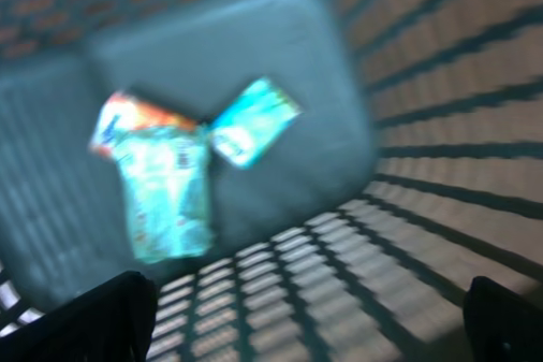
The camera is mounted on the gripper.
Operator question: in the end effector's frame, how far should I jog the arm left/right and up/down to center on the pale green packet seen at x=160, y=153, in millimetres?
left: 127; down: 48

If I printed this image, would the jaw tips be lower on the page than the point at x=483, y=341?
no

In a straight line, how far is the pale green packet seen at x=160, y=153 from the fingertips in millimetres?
247

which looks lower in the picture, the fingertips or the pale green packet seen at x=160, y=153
the fingertips

